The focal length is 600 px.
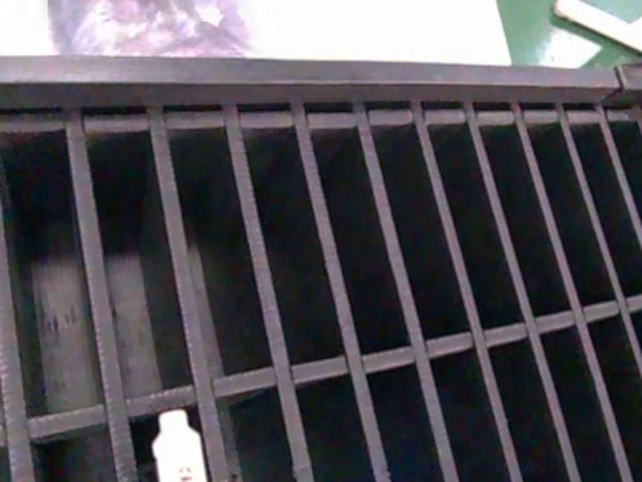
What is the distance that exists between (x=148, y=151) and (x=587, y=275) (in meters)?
0.29

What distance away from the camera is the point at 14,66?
286 mm

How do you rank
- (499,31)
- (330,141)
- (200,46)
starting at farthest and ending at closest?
(499,31) > (200,46) > (330,141)

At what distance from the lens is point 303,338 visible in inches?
14.25

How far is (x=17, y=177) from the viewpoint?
0.33m

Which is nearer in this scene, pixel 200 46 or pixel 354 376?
pixel 354 376

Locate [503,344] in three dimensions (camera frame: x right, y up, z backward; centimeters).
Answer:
(11.0, -6.3, -35.7)

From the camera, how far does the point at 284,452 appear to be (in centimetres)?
30.5

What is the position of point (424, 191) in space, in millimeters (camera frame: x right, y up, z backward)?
(66, 31, -382)

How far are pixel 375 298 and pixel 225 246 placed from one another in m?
0.10

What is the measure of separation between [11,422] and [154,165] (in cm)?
14.3

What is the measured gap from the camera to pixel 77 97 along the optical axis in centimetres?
30.3

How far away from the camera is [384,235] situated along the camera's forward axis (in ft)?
1.17

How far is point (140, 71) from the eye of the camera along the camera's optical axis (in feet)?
1.01

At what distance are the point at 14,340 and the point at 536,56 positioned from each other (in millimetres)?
1646

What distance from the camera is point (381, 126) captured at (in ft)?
1.24

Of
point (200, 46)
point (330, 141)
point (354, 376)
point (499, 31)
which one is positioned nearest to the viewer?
point (354, 376)

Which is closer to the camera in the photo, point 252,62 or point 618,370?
point 252,62

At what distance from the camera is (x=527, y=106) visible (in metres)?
0.42

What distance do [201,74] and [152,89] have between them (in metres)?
0.03

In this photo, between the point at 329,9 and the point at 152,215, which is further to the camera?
the point at 329,9

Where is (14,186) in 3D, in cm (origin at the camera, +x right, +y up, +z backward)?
(-16.8, 3.0, -33.8)
